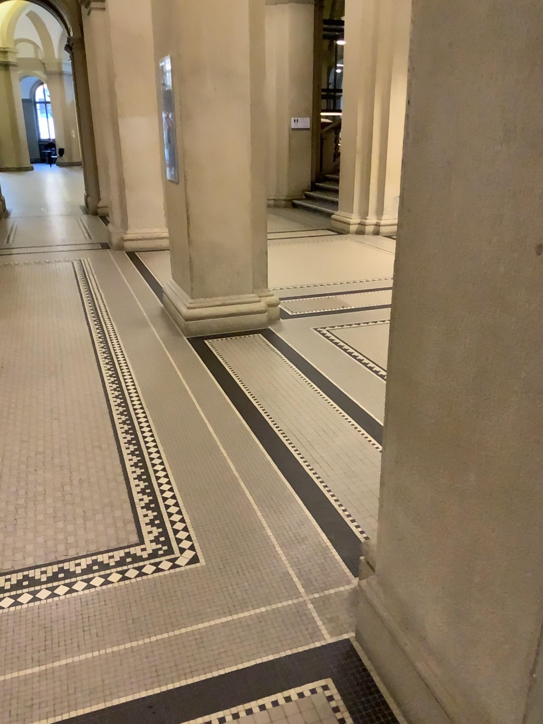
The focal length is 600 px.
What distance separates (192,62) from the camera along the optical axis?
14.2ft

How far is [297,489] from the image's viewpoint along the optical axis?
2775 mm

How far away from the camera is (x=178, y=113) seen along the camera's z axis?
445cm

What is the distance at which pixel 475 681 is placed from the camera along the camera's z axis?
1386 mm

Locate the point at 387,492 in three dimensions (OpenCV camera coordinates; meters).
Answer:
(0.33, 0.39, 1.70)

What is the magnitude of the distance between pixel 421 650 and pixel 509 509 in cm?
63

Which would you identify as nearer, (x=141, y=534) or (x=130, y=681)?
(x=130, y=681)

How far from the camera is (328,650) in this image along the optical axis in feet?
6.24

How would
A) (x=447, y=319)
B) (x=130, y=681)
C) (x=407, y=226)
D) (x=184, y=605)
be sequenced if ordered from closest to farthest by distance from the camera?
(x=447, y=319)
(x=407, y=226)
(x=130, y=681)
(x=184, y=605)

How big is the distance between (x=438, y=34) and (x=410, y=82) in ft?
0.39

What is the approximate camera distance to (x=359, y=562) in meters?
2.17

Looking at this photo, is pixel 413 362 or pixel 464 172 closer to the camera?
pixel 464 172

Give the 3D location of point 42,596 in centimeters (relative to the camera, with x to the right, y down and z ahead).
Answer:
(-81, 86, 213)

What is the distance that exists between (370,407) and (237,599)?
5.59ft

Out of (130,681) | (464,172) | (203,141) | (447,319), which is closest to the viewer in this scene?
(464,172)

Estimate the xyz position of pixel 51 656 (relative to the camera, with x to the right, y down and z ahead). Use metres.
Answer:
(-0.69, 0.95, 1.89)

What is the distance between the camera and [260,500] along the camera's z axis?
2.69 meters

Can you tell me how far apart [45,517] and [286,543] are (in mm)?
1038

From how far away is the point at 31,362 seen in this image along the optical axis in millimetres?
4258

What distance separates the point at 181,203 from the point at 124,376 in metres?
1.52

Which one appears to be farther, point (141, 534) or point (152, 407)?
point (152, 407)

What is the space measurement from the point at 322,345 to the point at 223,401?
115cm

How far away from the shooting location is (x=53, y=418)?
345cm
